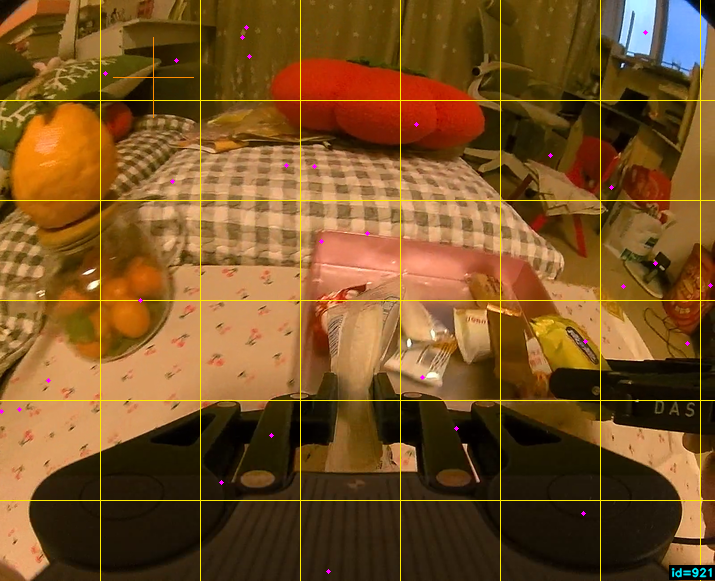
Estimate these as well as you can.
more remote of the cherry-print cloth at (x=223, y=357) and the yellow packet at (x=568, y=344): the cherry-print cloth
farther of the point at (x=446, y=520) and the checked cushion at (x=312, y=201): the checked cushion at (x=312, y=201)
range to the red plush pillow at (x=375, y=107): 15.4 inches
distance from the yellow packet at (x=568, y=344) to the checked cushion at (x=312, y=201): 11.7 inches
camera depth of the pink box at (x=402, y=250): 14.5 inches
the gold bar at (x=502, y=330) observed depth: 11.9 inches
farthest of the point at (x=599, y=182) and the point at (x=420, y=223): the point at (x=599, y=182)
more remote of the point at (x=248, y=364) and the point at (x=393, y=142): the point at (x=393, y=142)
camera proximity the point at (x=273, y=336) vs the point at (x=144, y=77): the point at (x=273, y=336)
